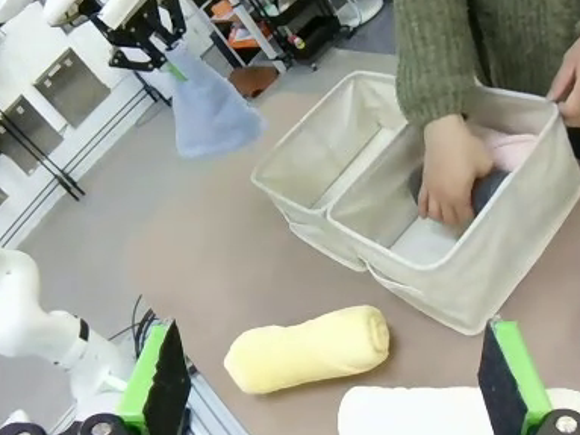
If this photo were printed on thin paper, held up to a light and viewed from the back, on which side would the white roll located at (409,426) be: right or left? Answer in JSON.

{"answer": "left"}

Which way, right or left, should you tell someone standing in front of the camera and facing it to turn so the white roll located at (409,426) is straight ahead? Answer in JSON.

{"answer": "left"}

